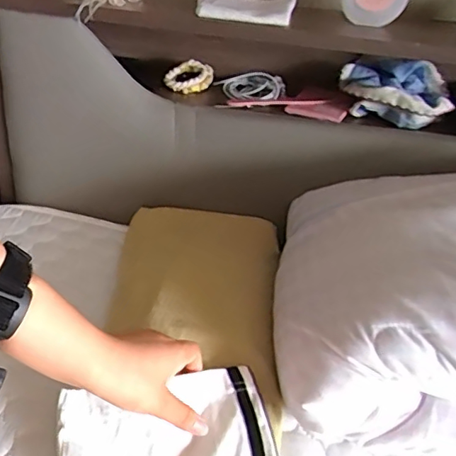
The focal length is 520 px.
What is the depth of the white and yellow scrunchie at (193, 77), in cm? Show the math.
Edges: (164, 77), (213, 77)
Physical span: about 6.4 cm
Span in the image = 213 - 164 = 49 px
Depth = focal length * physical span / span in the image = 520 * 6.4 / 49 = 67.9 cm
